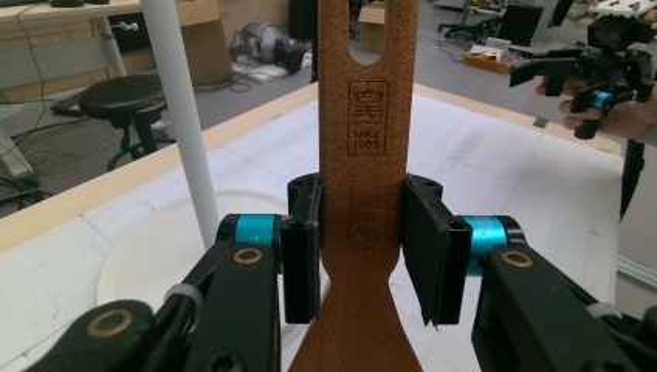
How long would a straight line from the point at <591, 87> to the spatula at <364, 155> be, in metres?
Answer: 0.405 metres
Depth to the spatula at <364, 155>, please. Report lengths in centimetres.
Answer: 9.0 centimetres
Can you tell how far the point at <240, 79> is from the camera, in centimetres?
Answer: 240.9 centimetres
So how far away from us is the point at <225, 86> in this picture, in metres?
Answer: 2.325 metres
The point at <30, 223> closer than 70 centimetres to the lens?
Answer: yep
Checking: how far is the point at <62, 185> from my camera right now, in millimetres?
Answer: 1406 millimetres
